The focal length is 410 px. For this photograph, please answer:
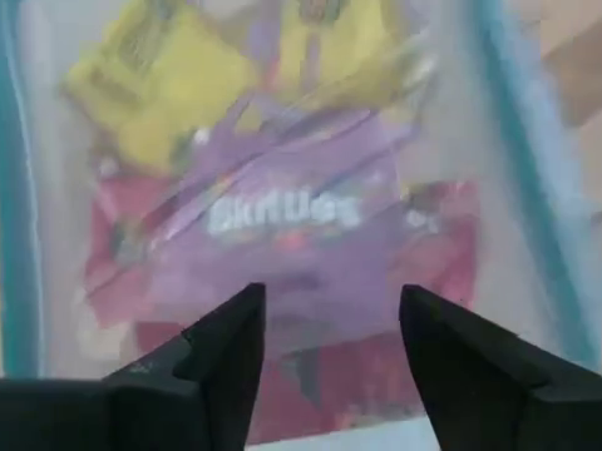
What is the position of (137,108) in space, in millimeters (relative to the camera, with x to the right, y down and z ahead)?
(-98, -70, 239)

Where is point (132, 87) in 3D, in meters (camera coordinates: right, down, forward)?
(-0.102, -0.084, 0.241)

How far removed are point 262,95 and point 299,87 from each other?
2.3cm

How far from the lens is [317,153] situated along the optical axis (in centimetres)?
24.4

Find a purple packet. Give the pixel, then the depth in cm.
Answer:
(286, 219), 23.3 cm

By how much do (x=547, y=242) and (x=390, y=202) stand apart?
0.319 ft

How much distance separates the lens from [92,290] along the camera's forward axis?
0.215 meters

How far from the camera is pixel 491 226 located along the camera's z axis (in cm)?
24.6

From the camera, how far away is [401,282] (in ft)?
0.763

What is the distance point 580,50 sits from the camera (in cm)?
27.5

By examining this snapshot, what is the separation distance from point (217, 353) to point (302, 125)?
0.198 metres

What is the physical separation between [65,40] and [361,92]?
186 mm

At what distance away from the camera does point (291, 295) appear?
22.5cm

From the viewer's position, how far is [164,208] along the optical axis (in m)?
0.228

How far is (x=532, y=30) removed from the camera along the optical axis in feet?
0.904
